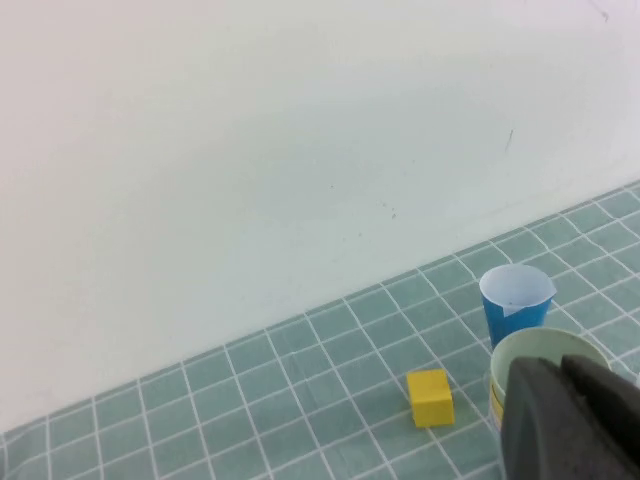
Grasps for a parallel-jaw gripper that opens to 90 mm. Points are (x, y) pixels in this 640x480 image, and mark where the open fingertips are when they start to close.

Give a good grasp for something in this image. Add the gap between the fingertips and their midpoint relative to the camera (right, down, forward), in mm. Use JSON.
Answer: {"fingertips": [[399, 409], [460, 402]], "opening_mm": 57, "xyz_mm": [100, 149, 572]}

